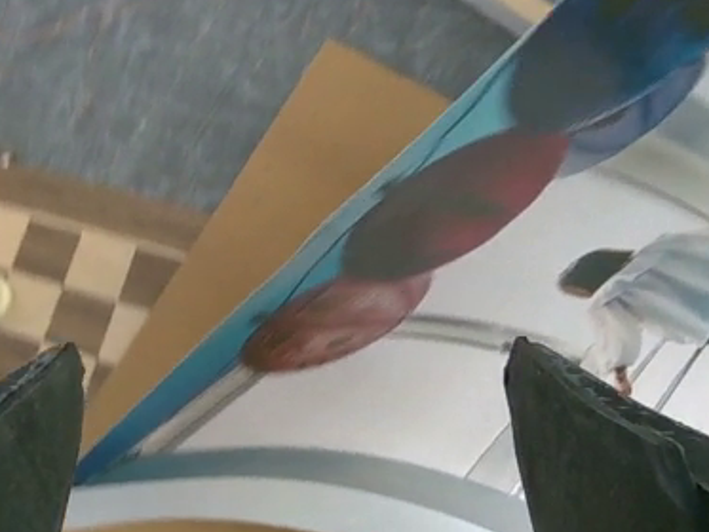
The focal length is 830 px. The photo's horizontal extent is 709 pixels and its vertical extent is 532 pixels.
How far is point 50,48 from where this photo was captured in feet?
1.570

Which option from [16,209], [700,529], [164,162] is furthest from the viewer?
[164,162]

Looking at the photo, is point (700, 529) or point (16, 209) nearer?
point (700, 529)

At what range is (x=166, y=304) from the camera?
0.405 m

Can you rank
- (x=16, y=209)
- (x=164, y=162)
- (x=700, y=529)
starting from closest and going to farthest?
(x=700, y=529) < (x=16, y=209) < (x=164, y=162)

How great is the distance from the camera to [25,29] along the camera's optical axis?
0.482 metres

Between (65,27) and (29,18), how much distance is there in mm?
25

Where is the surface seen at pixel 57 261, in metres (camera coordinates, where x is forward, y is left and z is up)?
(0.417, 0.154, 0.002)

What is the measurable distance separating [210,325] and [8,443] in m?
0.296

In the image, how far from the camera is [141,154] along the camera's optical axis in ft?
1.503

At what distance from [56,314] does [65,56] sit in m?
0.164

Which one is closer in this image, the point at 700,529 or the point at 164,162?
the point at 700,529

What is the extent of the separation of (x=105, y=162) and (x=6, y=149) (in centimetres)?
6.1

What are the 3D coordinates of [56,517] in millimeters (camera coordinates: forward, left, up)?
(129, 48, -40)

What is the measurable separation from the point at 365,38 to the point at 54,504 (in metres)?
0.385

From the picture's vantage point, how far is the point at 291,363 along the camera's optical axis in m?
0.239

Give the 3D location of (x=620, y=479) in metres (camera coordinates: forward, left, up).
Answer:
(0.101, -0.032, -0.026)

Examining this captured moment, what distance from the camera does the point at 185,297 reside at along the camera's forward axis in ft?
1.332

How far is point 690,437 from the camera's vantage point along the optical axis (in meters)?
0.102

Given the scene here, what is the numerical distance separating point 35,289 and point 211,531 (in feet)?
0.498

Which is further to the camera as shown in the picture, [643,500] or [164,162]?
[164,162]

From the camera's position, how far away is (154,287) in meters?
0.411

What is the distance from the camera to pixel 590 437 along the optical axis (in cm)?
11.1
